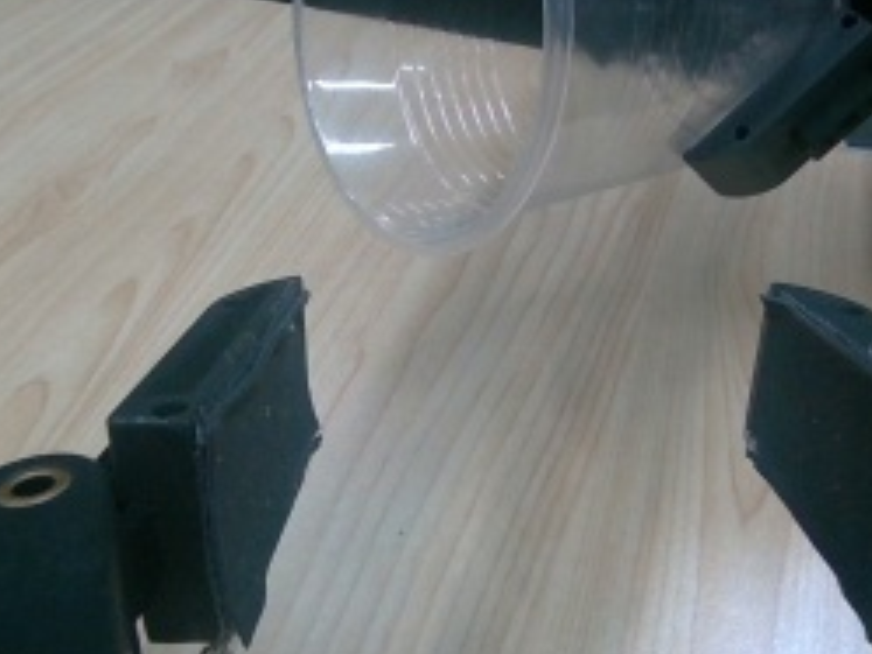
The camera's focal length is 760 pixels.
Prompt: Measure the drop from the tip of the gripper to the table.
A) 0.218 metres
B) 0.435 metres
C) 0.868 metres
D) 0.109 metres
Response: D)

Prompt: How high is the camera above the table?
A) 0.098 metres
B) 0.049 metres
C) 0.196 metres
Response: C)

